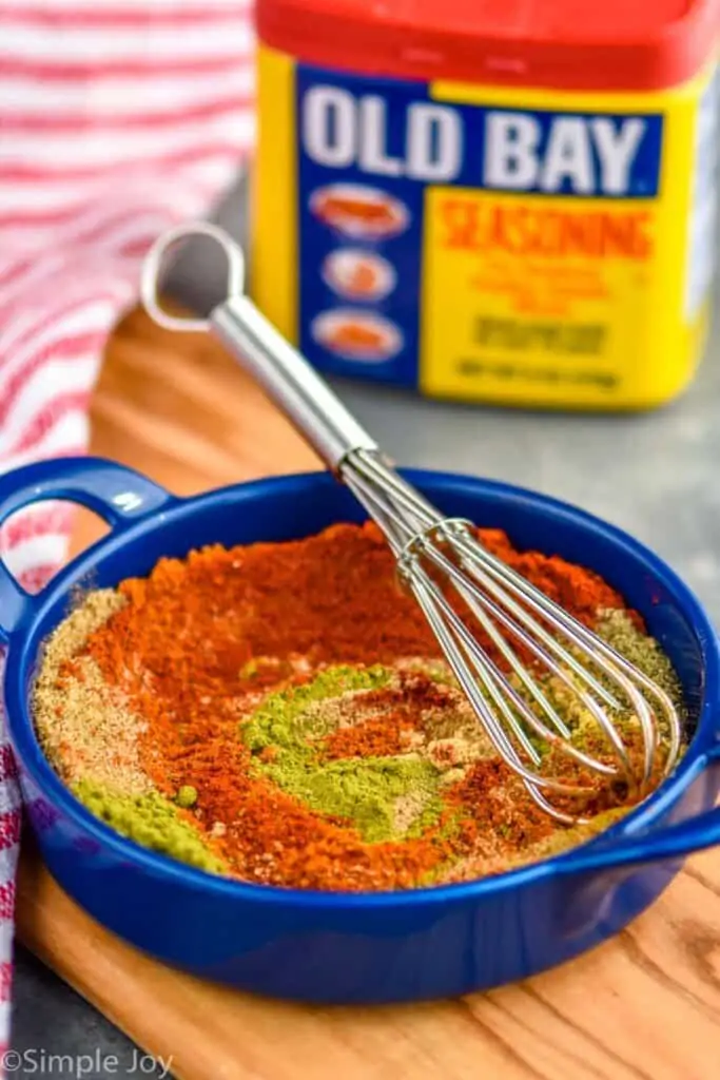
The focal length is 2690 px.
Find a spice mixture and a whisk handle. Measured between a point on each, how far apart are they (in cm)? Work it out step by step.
Spice mixture: at (309, 718), depth ≈ 41.6 cm
Whisk handle: at (289, 381), depth ≈ 45.4 cm
Difference across the image ≈ 5.4 cm
Depth difference = 45.4 - 41.6 = 3.8 cm
Straight-line distance = √(difference across the image² + depth difference²) = √(5.4² + 3.8²) = 6.6 cm
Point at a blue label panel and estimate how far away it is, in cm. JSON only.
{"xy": [393, 178], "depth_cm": 49.6}
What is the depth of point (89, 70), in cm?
57.5
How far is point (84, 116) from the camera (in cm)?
57.5
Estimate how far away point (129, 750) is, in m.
0.40
